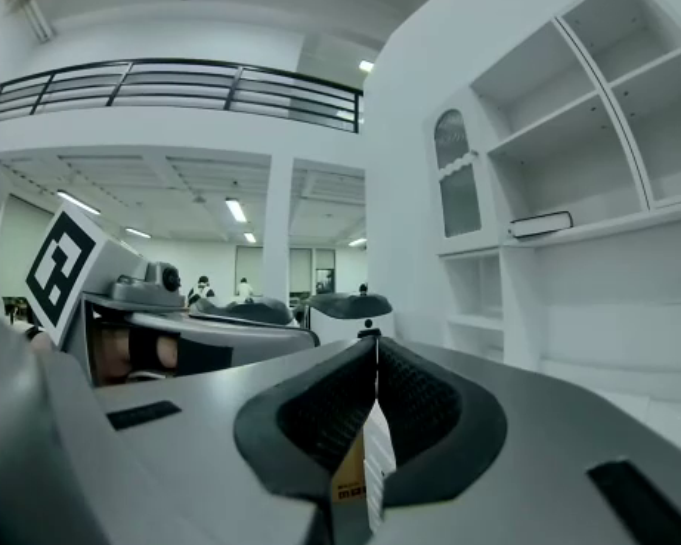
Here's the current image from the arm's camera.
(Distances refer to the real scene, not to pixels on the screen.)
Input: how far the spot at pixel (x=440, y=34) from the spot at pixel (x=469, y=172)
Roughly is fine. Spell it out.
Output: One thousand two hundred forty-three millimetres.
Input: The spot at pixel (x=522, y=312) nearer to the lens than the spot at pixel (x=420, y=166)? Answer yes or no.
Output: Yes.
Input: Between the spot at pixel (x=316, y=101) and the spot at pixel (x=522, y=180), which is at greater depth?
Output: The spot at pixel (x=316, y=101).
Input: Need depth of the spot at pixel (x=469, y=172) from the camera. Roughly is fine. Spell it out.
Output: Six hundred forty-two millimetres.
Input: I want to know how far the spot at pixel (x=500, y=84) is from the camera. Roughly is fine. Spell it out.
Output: Five hundred eighteen millimetres.
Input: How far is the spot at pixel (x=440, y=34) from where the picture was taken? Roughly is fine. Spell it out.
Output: Eight hundred sixty-nine millimetres.
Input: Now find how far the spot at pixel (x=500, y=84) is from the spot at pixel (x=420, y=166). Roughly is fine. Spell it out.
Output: Seven hundred seventy-nine millimetres.
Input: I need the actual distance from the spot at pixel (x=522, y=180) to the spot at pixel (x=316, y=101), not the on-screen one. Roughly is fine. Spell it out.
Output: Two thousand six hundred sixty-six millimetres.
